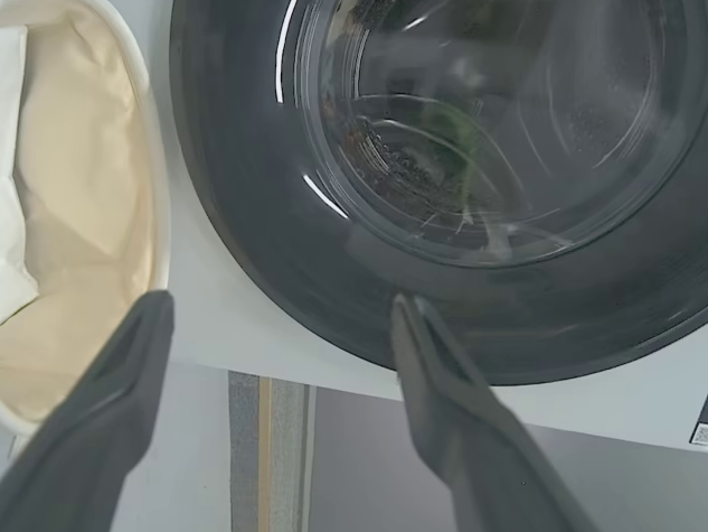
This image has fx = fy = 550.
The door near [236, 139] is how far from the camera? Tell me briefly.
17.2 in or so.

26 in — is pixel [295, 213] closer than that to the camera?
yes

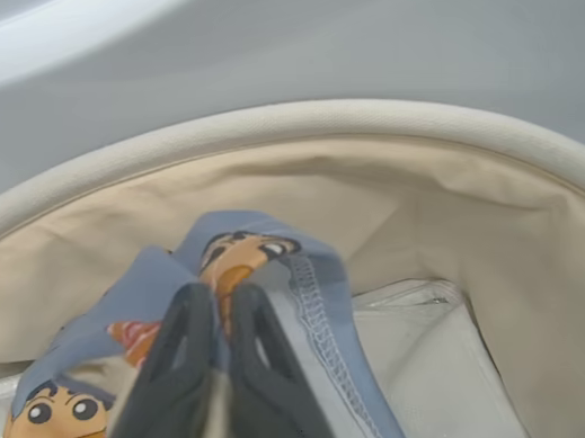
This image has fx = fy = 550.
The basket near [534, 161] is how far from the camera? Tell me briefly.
7.4 in or so.

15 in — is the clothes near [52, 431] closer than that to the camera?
yes

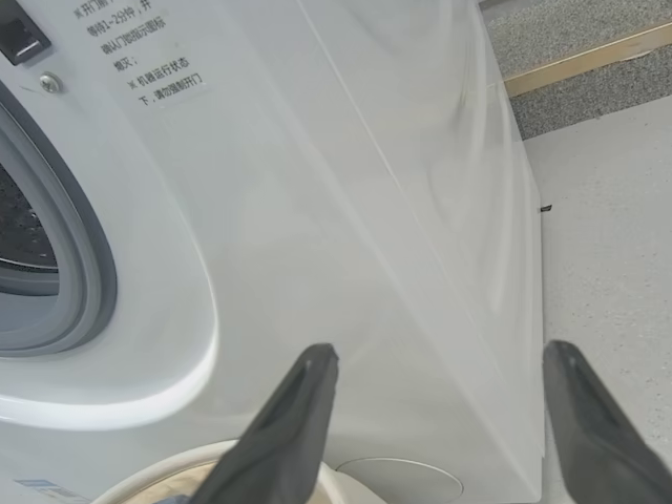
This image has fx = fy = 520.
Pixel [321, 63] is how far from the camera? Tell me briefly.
9.1 in or so.

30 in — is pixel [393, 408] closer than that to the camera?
yes

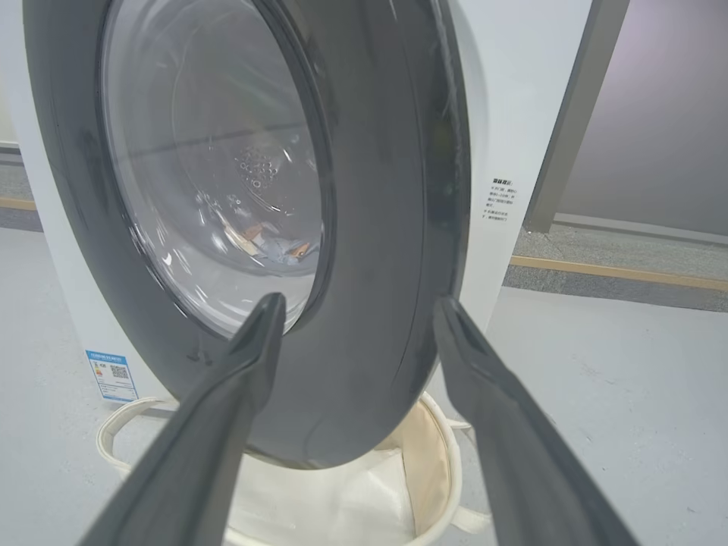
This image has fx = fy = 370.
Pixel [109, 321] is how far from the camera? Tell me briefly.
21.1 in or so.

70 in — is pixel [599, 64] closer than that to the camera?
yes

